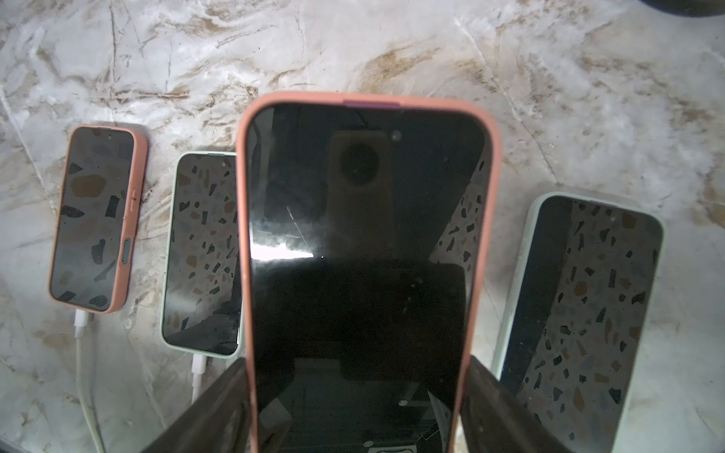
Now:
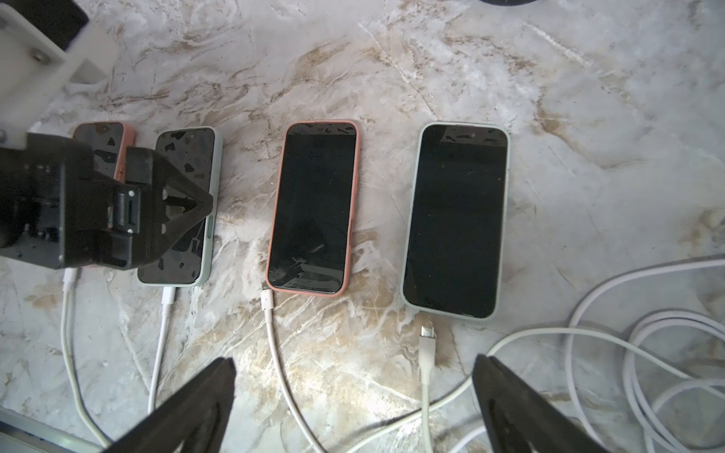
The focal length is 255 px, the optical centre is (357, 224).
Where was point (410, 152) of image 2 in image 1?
[514, 223]
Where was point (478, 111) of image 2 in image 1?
[616, 178]
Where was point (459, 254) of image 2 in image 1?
[572, 377]
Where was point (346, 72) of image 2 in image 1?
[432, 93]
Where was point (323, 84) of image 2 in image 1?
hidden
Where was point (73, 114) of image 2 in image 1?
[67, 106]
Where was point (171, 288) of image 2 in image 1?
[202, 356]
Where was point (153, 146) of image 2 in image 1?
[173, 166]
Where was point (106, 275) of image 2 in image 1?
[123, 321]
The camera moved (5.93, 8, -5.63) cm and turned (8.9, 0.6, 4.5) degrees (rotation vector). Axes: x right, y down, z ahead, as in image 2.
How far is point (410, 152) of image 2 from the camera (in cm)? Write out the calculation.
Match in image 1: (514, 223)
Lens distortion: small
Corrected for the turn = (514, 223) rotated by (-8.9, -0.6, -4.5) degrees = (513, 250)
Disparity in x = 513 - 410 = 103 px
Pixels from centre = 513 - 357 = 156 px
Depth = (focal length * move right - pixels from centre * move ahead) / disparity = (255 * 5.93 - 156 * (-5.63)) / 103 = (1512.15 - (-878.28)) / 103 = 2390.43 / 103 = 23.2 cm
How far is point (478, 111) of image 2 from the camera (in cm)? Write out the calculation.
Match in image 1: (616, 178)
Lens distortion: small
Corrected for the turn = (616, 178) rotated by (-8.9, -0.6, -4.5) degrees = (602, 199)
Disparity in x = 602 - 478 = 124 px
Pixels from centre = 602 - 357 = 245 px
Depth = (focal length * move right - pixels from centre * move ahead) / disparity = (255 * 5.93 - 245 * (-5.63)) / 124 = (1512.15 - (-1379.35)) / 124 = 2891.5 / 124 = 23.3 cm
